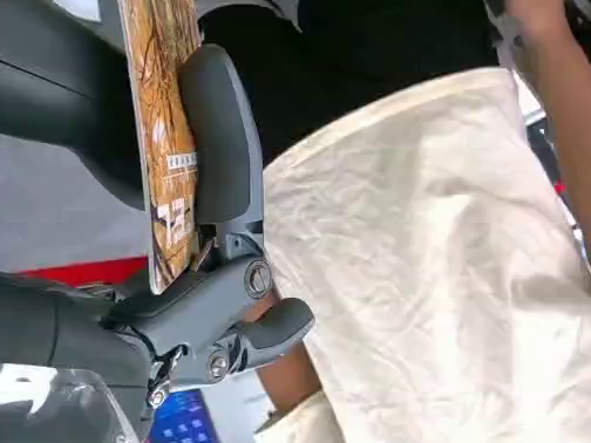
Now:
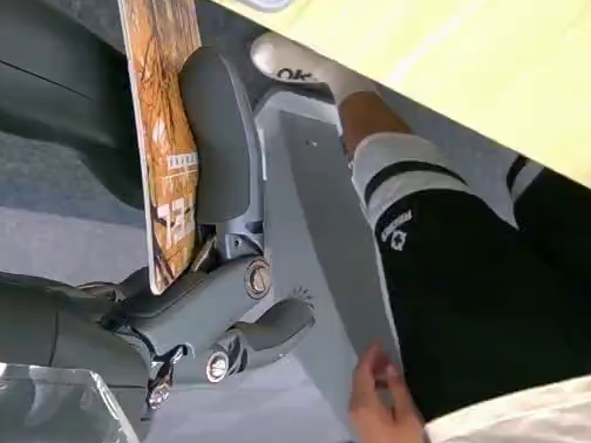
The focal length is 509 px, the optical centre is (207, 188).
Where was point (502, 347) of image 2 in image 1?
[279, 116]
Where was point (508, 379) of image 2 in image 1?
[282, 139]
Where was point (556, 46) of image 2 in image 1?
out of view
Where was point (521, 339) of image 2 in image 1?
[292, 108]
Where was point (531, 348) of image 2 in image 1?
[299, 114]
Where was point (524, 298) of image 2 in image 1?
[297, 78]
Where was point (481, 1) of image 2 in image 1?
out of view
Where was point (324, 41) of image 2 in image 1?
out of view
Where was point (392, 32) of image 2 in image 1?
out of view
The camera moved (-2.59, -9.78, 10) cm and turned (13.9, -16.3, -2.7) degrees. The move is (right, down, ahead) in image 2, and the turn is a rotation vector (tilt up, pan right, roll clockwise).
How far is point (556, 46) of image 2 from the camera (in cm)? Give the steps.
In image 1: out of view, so can't triangulate
Depth ≈ 27.8 cm
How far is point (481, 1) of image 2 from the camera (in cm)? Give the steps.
In image 1: out of view, so can't triangulate
Depth ≈ 24.4 cm
